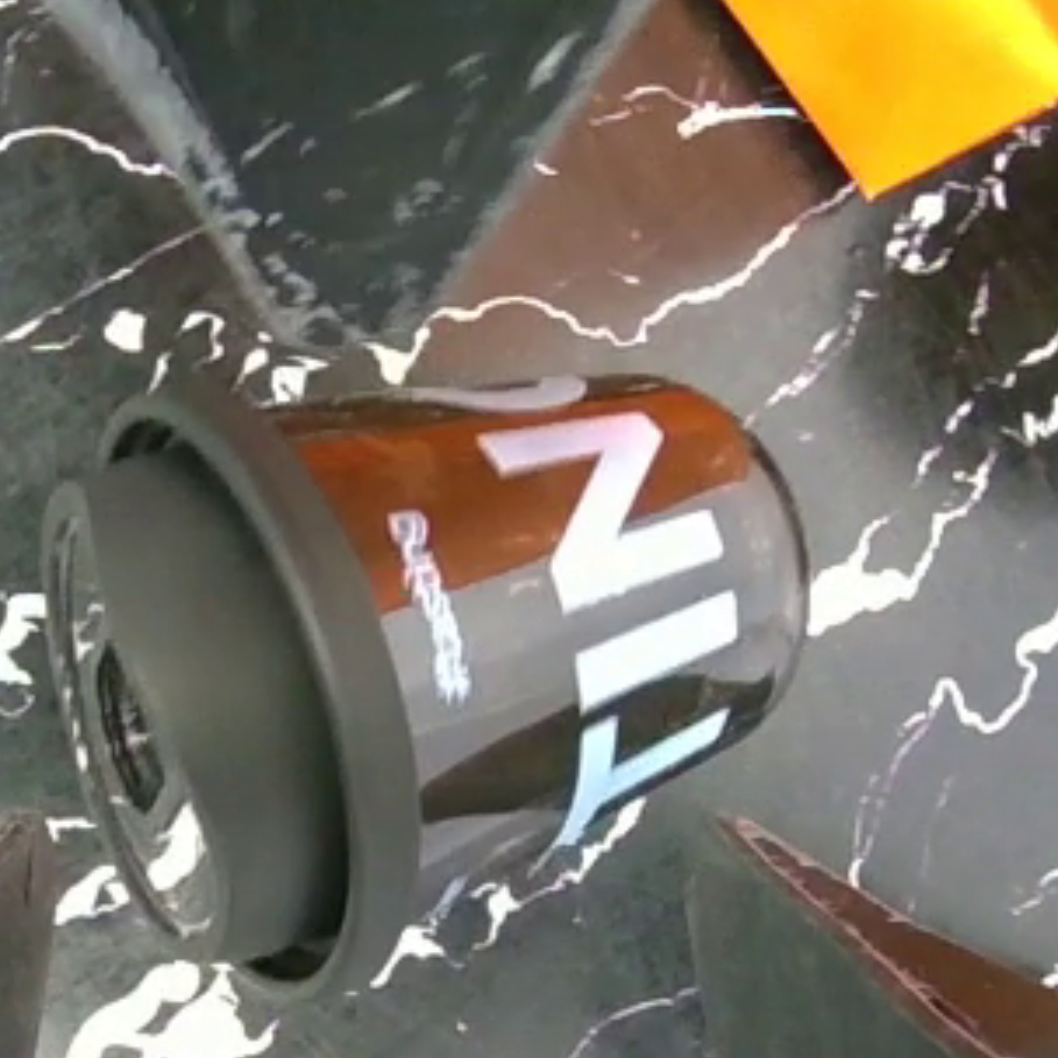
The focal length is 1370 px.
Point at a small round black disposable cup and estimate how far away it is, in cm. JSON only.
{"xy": [389, 637], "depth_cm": 16.4}
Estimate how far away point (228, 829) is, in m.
0.167
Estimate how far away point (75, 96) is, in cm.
23.5
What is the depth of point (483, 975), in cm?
26.1
